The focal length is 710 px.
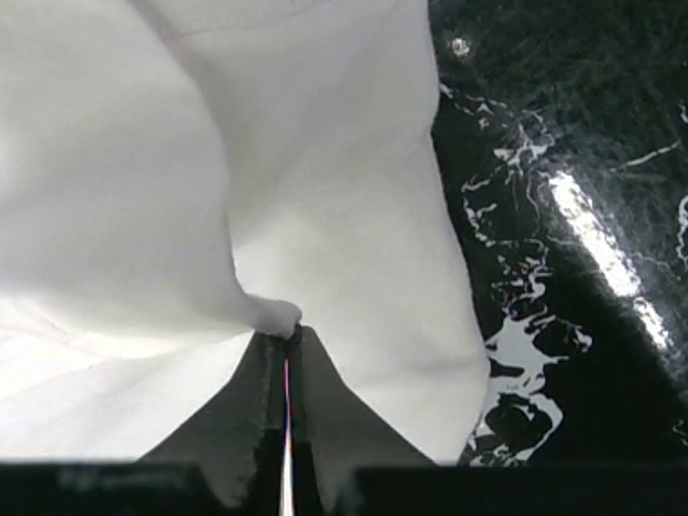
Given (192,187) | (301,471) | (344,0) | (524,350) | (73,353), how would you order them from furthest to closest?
(524,350), (73,353), (192,187), (344,0), (301,471)

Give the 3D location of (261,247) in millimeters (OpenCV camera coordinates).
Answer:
(-20, -3, 174)

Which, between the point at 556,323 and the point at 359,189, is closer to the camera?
the point at 359,189

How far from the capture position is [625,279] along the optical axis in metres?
0.197

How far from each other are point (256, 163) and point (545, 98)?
6.5 centimetres

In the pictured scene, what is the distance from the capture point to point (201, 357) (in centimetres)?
20.0

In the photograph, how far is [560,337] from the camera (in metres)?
0.212

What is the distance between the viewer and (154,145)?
6.01 inches

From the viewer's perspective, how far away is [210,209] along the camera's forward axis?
163mm

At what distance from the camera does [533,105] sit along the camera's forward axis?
15.8 centimetres

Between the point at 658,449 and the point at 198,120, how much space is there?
0.201 metres

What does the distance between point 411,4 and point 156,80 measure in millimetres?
54

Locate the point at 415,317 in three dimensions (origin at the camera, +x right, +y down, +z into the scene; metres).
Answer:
(0.019, 0.016, 0.196)

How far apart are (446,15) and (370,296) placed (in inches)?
3.00

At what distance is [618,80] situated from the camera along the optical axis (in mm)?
156

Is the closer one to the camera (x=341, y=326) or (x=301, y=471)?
(x=301, y=471)

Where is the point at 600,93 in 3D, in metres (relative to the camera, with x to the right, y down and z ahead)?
(0.056, -0.036, 0.158)

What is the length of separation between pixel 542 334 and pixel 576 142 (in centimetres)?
6.6

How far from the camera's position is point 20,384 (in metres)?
0.202

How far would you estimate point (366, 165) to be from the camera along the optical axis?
0.163 meters

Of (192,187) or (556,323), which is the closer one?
(192,187)

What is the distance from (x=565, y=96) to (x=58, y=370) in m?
0.152

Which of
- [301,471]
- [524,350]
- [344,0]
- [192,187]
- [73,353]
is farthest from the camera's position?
[524,350]
